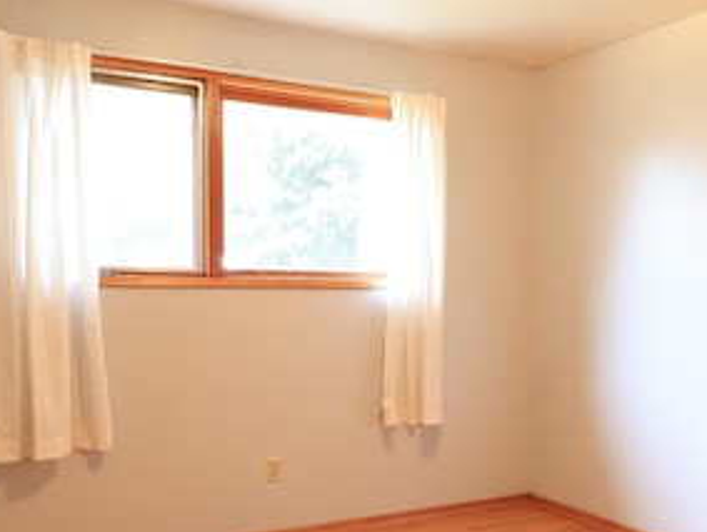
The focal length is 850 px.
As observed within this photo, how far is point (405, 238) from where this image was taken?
423 centimetres

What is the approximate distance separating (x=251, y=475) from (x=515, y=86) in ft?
8.27

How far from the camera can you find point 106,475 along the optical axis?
367 cm

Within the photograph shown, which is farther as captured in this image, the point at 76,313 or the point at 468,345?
the point at 468,345

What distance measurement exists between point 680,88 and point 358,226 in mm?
1650

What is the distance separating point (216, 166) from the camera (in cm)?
397

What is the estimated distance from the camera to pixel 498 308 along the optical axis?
464 centimetres

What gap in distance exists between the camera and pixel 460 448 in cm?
450

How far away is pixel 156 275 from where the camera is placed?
383 cm

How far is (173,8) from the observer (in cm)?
389

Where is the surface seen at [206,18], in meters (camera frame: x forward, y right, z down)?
(3.95, -0.62, -1.06)

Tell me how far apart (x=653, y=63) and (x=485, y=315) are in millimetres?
1536

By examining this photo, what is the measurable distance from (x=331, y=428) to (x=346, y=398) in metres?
0.17

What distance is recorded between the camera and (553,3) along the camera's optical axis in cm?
367

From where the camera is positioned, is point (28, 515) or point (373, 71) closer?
point (28, 515)

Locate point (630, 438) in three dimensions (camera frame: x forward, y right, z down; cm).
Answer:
(397, 136, 84)

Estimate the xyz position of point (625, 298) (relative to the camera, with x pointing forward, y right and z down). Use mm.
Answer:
(4046, 1341, 161)

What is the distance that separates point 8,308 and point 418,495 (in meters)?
2.16

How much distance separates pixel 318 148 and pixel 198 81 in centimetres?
65

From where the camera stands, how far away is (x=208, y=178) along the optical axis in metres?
3.96
